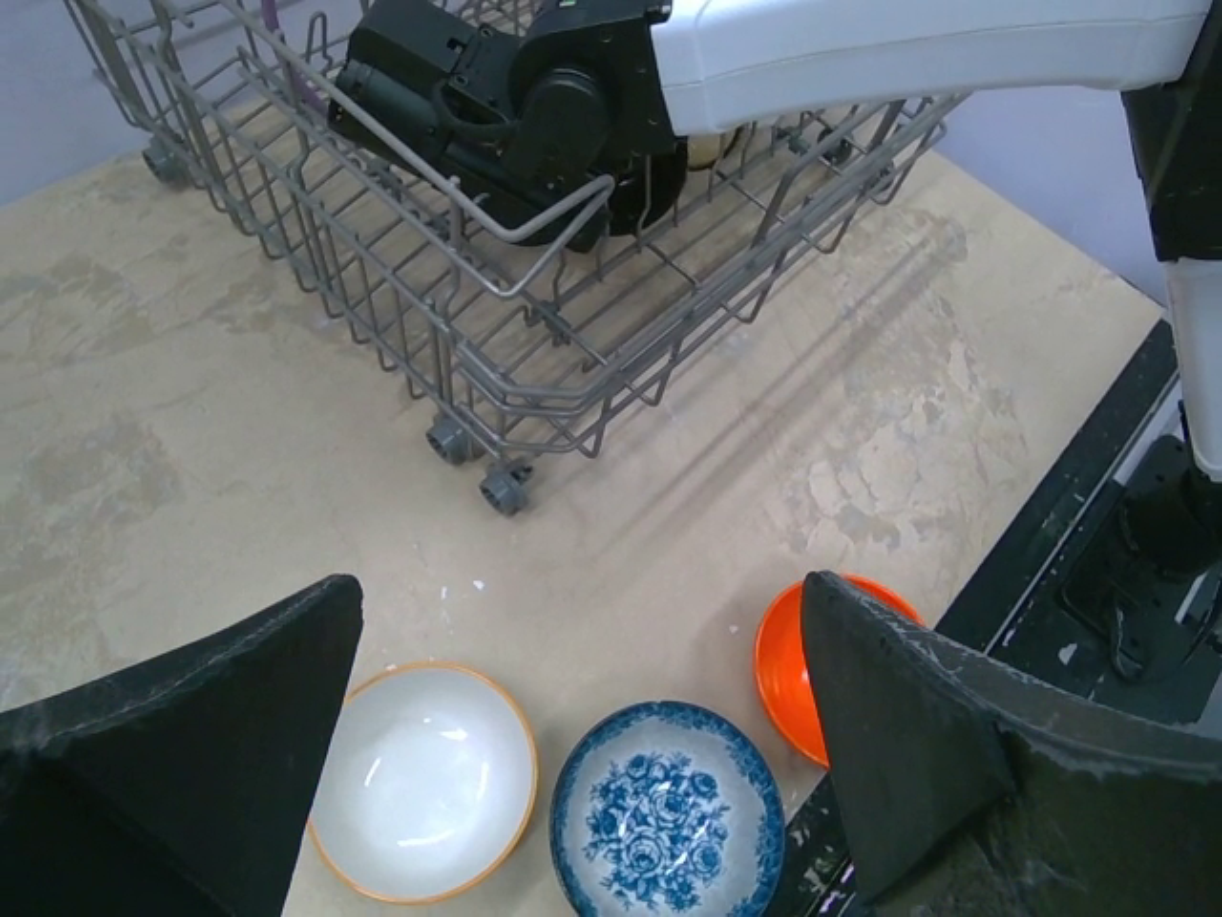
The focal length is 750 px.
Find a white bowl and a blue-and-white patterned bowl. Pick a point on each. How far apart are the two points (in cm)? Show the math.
White bowl: pixel (430, 774), depth ≈ 40.0 cm
Blue-and-white patterned bowl: pixel (669, 820), depth ≈ 41.2 cm
Gap in the image plane ≈ 13.4 cm
Depth gap = 41.2 - 40.0 = 1.2 cm
Straight-line distance = sqrt(gap in the image plane^2 + depth gap^2) = sqrt(13.4^2 + 1.2^2) = 13.5 cm
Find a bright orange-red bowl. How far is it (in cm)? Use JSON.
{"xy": [783, 679], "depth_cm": 44.3}
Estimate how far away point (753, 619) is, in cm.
48.4
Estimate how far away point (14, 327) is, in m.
0.51
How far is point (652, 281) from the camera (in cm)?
60.2
